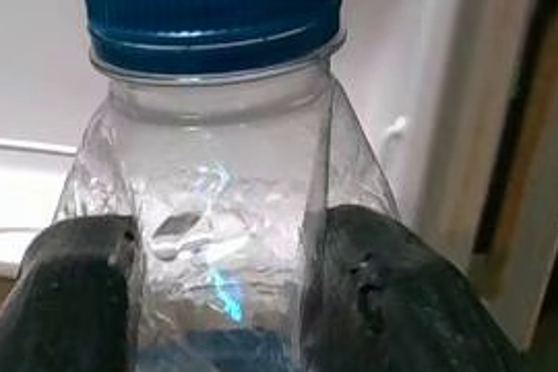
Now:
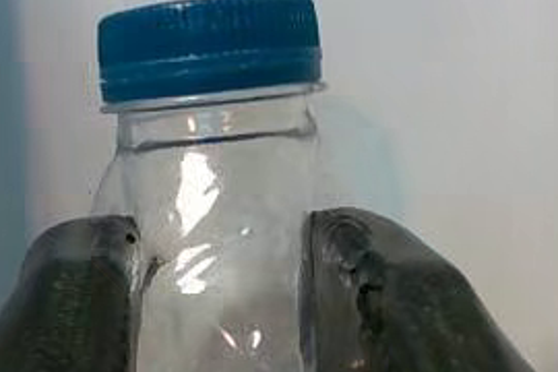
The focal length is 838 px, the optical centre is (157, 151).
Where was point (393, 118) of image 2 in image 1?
out of view
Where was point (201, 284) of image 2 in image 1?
moved
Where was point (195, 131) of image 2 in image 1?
moved
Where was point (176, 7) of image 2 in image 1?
moved
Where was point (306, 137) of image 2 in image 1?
moved
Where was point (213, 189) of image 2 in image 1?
moved
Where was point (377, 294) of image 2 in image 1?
on the gripper
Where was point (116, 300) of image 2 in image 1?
on the gripper
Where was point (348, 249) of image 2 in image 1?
on the gripper
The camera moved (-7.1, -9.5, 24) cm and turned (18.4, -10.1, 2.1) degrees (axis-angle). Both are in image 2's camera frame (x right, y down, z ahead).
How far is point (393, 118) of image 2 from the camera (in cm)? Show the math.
Same point in image 1: out of view, so can't triangulate
Estimated depth ≈ 12.2 cm
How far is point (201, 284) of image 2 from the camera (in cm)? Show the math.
Same point in image 1: it moved, so can't triangulate
Estimated depth ≈ 10.0 cm
